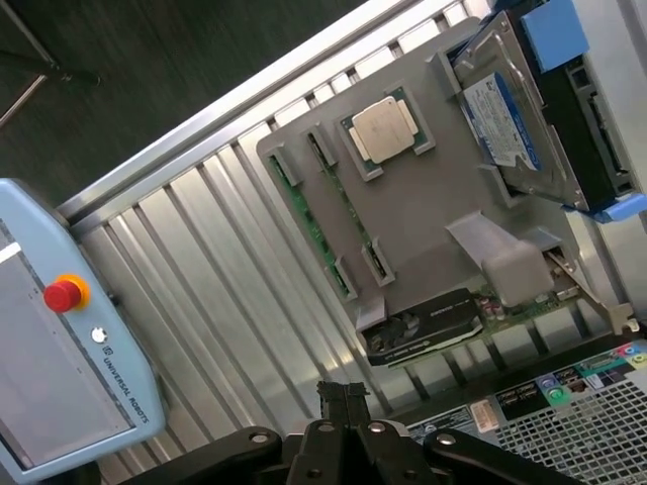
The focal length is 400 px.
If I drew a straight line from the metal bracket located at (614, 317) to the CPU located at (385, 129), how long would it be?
7.9 in
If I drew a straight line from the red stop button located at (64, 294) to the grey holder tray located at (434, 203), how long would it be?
13.5 in
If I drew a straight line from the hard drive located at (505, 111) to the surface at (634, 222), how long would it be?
7.8 in
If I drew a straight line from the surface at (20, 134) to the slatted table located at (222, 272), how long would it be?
51.4 in
